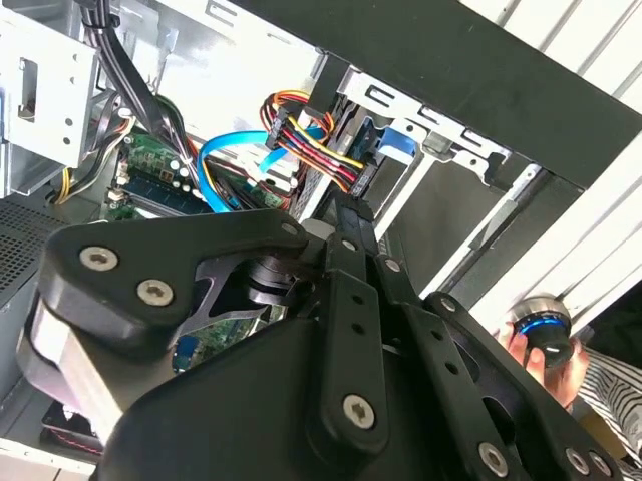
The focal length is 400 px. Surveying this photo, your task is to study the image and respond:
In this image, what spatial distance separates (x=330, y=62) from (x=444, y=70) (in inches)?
1.74

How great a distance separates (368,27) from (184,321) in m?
0.125

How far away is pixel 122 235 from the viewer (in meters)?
0.078

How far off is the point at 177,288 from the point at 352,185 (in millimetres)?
132

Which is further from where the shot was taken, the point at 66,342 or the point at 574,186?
the point at 574,186

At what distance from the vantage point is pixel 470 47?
0.147 metres

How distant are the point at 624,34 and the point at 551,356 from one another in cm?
30.9

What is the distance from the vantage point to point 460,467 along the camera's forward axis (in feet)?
0.208

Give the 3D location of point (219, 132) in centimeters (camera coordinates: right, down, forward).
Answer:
(-8.8, -9.4, 35.1)

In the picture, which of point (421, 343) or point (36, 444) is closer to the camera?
point (421, 343)

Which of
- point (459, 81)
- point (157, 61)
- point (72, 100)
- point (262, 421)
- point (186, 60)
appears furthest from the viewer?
point (186, 60)

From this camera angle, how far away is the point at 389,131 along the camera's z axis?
0.612 feet

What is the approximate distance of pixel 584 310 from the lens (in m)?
0.453

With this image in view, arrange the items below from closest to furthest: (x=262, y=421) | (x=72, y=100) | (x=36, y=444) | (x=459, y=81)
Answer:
(x=262, y=421) < (x=459, y=81) < (x=72, y=100) < (x=36, y=444)

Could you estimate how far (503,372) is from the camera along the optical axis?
0.323 ft

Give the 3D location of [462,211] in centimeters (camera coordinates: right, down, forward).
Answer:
(9.0, -1.7, 24.9)

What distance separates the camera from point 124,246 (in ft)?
0.251

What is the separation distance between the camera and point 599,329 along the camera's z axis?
716mm

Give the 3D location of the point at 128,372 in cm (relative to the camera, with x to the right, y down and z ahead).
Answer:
(-3.2, 2.2, 6.6)

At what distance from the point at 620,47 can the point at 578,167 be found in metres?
0.217

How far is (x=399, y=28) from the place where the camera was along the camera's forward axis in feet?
0.473

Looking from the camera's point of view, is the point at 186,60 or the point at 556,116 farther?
the point at 186,60

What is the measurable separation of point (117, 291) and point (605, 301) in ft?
1.716
